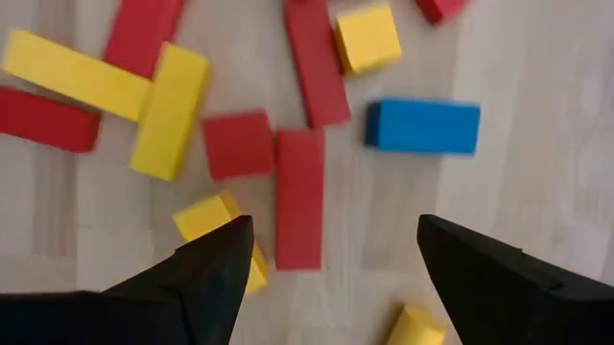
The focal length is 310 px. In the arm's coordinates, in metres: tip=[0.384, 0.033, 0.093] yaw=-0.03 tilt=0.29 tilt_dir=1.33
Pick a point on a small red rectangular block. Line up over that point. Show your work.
Small red rectangular block: pixel (41, 120)
Where the gripper would land: (316, 193)
Gap right in the image ≈ -0.157 m
Gap up in the image ≈ 0.044 m
Image right, in the arm's axes = (cos(yaw), sin(yaw)) = (cos(-0.03), sin(-0.03)) = (1.000, -0.030)
Image up, in the arm's axes = (-sin(yaw), cos(yaw)) = (0.030, 1.000)
Move = gap right * image right + gap up * image up = -0.157 * (1.000, -0.030) + 0.044 * (0.030, 1.000) = (-0.156, 0.049) m
Target = tip + move = (0.384, 0.033) + (-0.156, 0.049) = (0.228, 0.082) m
Length of the move = sqrt((-0.156)^2 + 0.049^2) = 0.164 m
Lined up before the move (within 0.02 m)? 0.164 >= 0.02, so no
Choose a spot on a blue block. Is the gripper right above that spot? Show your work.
Blue block: pixel (413, 126)
Where the gripper would land: (316, 193)
Gap right in the image ≈ 0.055 m
Gap up in the image ≈ 0.041 m
Image right, in the arm's axes = (cos(yaw), sin(yaw)) = (cos(-0.03), sin(-0.03)) = (1.000, -0.030)
Image up, in the arm's axes = (-sin(yaw), cos(yaw)) = (0.030, 1.000)
Move = gap right * image right + gap up * image up = 0.055 * (1.000, -0.030) + 0.041 * (0.030, 1.000) = (0.056, 0.039) m
Target = tip + move = (0.384, 0.033) + (0.056, 0.039) = (0.440, 0.072) m
Length of the move = sqrt(0.056^2 + 0.039^2) = 0.068 m
Lined up (within 0.02 m)? 0.068 >= 0.02, so no
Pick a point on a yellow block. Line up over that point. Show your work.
Yellow block: pixel (39, 61)
Where the gripper would land: (316, 193)
Gap right in the image ≈ -0.153 m
Gap up in the image ≈ 0.075 m
Image right, in the arm's axes = (cos(yaw), sin(yaw)) = (cos(-0.03), sin(-0.03)) = (1.000, -0.030)
Image up, in the arm's axes = (-sin(yaw), cos(yaw)) = (0.030, 1.000)
Move = gap right * image right + gap up * image up = -0.153 * (1.000, -0.030) + 0.075 * (0.030, 1.000) = (-0.151, 0.080) m
Target = tip + move = (0.384, 0.033) + (-0.151, 0.080) = (0.233, 0.113) m
Length of the move = sqrt((-0.151)^2 + 0.080^2) = 0.171 m
Lined up before the move (within 0.02 m)? 0.171 >= 0.02, so no
